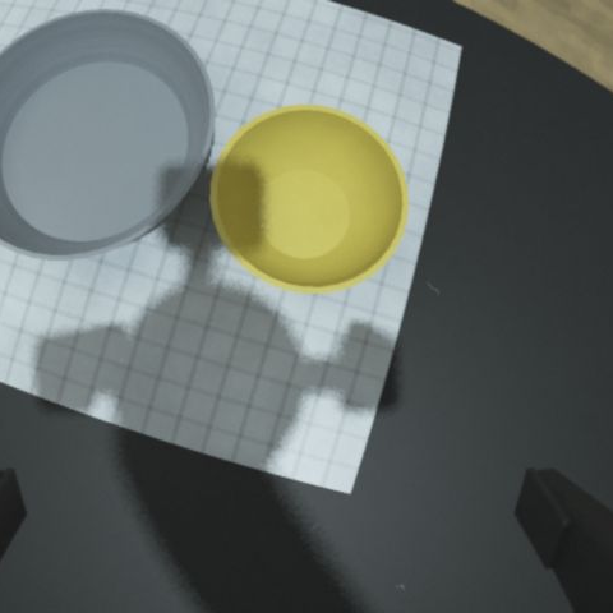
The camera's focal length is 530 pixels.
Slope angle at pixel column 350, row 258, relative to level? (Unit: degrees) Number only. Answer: 53
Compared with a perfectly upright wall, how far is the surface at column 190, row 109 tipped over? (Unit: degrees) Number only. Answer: 26
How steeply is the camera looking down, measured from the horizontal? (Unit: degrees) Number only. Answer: 81
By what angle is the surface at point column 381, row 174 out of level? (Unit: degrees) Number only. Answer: 68
